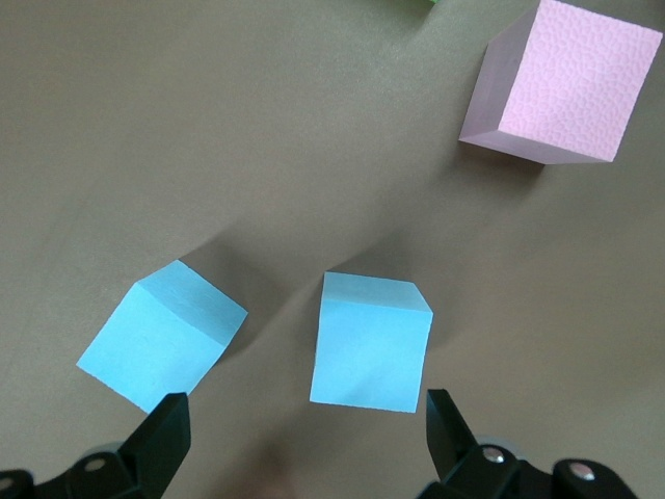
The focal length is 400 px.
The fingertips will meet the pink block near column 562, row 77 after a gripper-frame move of 4.6 inches right, 5.4 inches up and 1.4 inches forward.
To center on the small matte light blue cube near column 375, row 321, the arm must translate right.
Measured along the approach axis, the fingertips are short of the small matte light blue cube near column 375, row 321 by 2.0 inches.
